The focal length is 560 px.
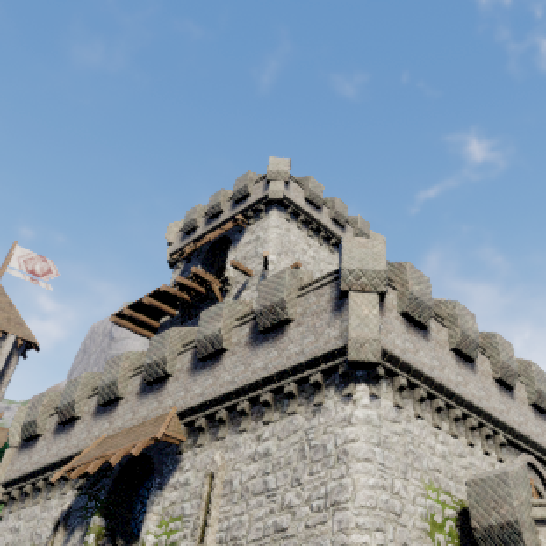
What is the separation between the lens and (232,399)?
18.6 metres

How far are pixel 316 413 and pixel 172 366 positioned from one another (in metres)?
7.50

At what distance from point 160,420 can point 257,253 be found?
14.2 metres

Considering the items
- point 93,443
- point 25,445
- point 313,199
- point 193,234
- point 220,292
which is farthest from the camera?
point 193,234

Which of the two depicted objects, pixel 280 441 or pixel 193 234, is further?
pixel 193 234

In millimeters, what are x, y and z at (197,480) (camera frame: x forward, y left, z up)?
(18487, 2082, -6286)

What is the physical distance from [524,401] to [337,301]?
10.3m

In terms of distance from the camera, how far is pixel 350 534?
13.5 meters

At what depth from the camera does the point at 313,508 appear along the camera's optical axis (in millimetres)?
14572

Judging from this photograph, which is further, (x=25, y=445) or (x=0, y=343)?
(x=0, y=343)

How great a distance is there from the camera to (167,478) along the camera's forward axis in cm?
1967

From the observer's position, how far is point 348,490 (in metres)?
14.0

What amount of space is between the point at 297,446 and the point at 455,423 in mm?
5336

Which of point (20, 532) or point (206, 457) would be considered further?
point (20, 532)

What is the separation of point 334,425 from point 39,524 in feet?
48.9

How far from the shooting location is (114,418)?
76.3 ft

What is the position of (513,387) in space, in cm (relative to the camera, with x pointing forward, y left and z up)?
(2073, -924, -442)

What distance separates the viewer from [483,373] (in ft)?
65.4

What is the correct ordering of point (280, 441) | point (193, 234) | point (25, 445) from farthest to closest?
point (193, 234)
point (25, 445)
point (280, 441)

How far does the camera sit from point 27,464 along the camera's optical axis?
26.9 meters

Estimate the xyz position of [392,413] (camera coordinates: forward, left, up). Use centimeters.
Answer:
(1559, -339, -388)

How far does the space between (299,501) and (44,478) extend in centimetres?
1435

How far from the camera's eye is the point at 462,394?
714 inches
